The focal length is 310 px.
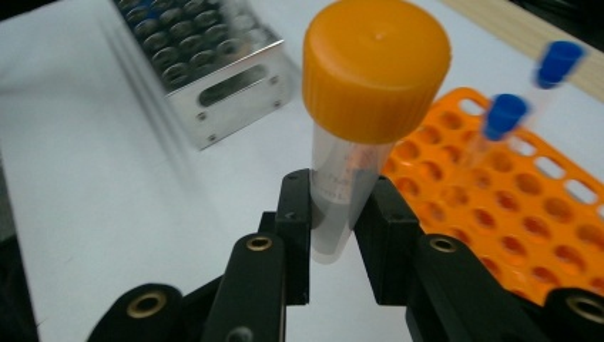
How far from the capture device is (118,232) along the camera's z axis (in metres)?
0.257

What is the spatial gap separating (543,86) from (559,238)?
0.094m

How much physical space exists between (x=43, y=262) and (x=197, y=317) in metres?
0.269

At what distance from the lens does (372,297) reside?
0.722ft

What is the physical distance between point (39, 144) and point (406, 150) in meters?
0.349

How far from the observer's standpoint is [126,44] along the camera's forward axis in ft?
1.223

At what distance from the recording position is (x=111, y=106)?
1.072 feet

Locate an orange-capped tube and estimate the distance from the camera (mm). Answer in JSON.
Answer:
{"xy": [361, 113], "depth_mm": 44}

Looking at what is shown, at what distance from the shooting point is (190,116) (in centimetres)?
25.4

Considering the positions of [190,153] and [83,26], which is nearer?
[190,153]

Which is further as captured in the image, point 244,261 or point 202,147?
point 202,147

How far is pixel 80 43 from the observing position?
0.378 m

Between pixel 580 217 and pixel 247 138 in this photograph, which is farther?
pixel 247 138

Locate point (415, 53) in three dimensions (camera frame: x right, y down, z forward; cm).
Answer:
(1.6, -1.6, 4.3)

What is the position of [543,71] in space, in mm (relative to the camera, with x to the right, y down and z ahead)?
(124, -51, 157)

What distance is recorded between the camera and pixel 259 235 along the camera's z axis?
72 millimetres

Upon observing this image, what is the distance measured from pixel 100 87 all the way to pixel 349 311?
0.343 metres

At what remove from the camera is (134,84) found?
0.339 metres
